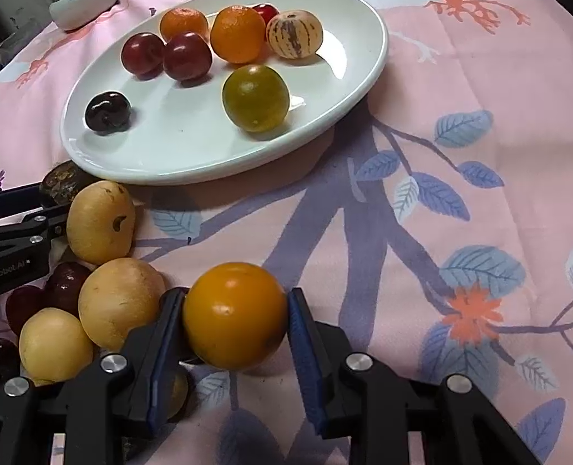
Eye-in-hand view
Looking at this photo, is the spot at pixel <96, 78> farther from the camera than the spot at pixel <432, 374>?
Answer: yes
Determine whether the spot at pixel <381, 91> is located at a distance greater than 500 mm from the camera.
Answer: no
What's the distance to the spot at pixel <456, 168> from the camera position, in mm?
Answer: 166 mm or so.
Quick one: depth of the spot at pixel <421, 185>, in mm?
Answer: I'd say 165 mm.
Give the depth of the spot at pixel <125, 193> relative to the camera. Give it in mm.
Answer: Its depth is about 166 mm.
